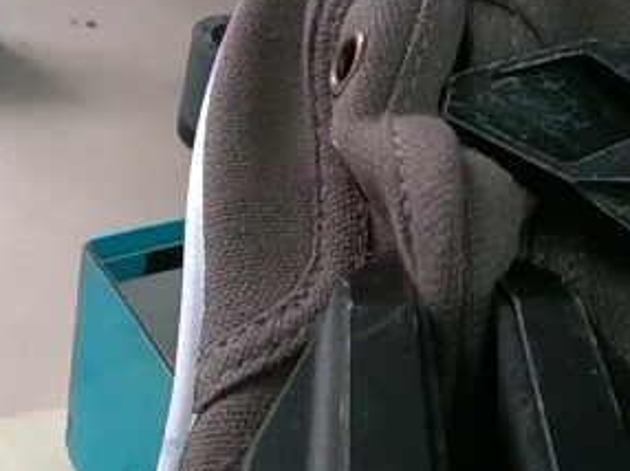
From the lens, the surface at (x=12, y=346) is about 30.2 centimeters away.
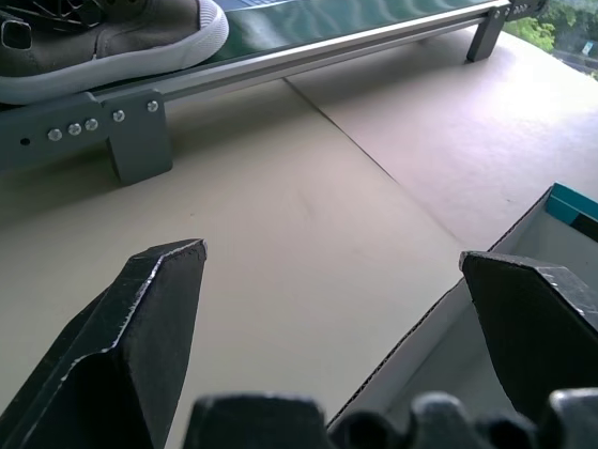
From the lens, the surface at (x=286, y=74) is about 32.8 centimeters away.
